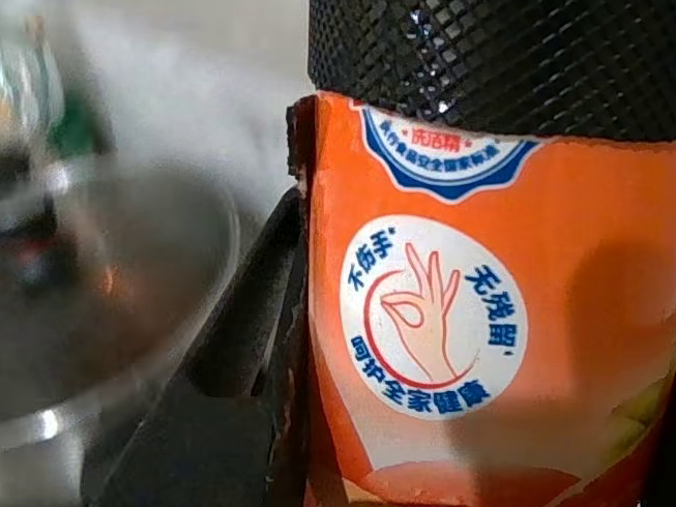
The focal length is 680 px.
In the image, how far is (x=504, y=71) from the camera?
0.067 meters

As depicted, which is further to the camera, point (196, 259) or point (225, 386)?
point (196, 259)

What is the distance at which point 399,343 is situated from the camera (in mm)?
82

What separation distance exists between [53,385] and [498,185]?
390 mm

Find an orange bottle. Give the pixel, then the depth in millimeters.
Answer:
(504, 317), 77 millimeters

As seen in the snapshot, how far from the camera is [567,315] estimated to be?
0.076 meters

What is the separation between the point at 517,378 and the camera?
3.12 inches

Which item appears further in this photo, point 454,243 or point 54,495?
point 54,495

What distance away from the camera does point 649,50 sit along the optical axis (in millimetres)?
66

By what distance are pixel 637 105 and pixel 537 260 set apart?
2.0cm

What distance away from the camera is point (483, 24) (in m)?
0.066

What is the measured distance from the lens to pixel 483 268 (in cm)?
7.5

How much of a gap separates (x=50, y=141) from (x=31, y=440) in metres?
0.321

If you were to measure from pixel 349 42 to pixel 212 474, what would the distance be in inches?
2.02

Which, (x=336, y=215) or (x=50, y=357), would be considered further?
(x=50, y=357)

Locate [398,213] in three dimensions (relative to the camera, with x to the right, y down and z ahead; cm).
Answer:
(0.7, -0.5, 7.7)

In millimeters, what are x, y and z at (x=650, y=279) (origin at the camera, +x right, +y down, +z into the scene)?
(37, 3, 77)

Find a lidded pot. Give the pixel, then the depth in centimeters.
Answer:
[38,337], 43.4 centimeters

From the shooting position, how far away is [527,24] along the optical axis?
6.5cm
